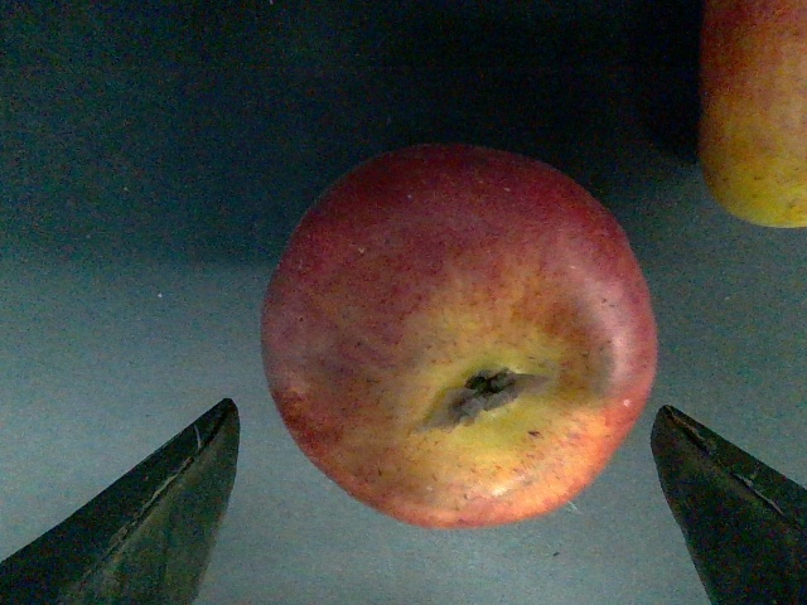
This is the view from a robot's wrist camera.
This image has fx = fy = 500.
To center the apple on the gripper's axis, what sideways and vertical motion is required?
right by 0.1 centimetres, then up by 2.8 centimetres

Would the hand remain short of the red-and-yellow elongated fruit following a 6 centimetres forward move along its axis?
no

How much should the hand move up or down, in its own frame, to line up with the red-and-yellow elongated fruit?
up by 5.3 centimetres

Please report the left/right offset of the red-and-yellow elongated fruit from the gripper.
right by 6.4 centimetres

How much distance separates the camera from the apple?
7.6 centimetres

